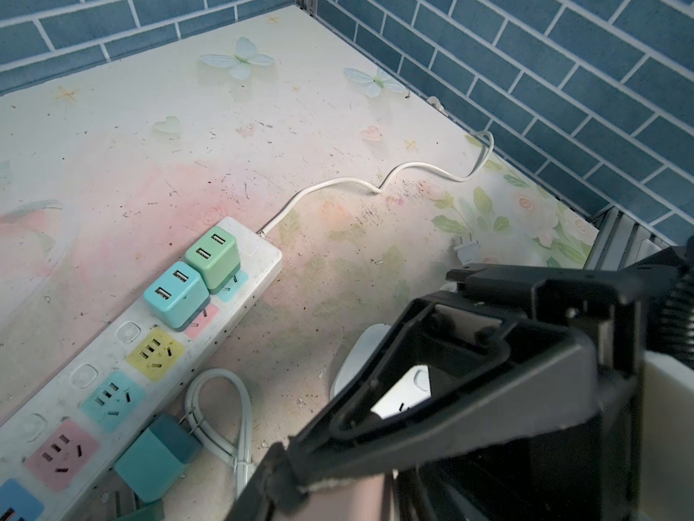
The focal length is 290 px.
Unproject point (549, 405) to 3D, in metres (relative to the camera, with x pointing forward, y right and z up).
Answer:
(0.072, 0.051, -0.034)

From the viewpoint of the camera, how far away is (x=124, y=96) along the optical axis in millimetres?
432

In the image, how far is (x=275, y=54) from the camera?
553 mm

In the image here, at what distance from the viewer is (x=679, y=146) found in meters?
0.44

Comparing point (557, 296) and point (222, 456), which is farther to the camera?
point (222, 456)

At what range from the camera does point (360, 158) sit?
46.5cm

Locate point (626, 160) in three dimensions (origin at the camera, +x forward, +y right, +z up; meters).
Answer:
(0.488, 0.446, 0.147)

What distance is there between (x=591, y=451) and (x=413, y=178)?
0.42 metres

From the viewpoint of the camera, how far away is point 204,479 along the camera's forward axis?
232 mm

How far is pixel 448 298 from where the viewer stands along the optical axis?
0.12 meters

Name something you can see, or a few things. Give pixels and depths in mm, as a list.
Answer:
- teal charger [175, 295]: 229 mm
- green charger [212, 257]: 249 mm
- long white power strip [257, 257]: 310 mm

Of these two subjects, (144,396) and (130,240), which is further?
(130,240)

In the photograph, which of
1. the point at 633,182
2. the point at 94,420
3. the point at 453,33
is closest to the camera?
the point at 94,420

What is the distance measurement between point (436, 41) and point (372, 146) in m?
0.27

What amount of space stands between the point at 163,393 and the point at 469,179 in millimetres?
493

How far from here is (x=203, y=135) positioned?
0.42m

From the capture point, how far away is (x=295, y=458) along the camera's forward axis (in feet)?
0.25

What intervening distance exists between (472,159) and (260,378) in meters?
0.47
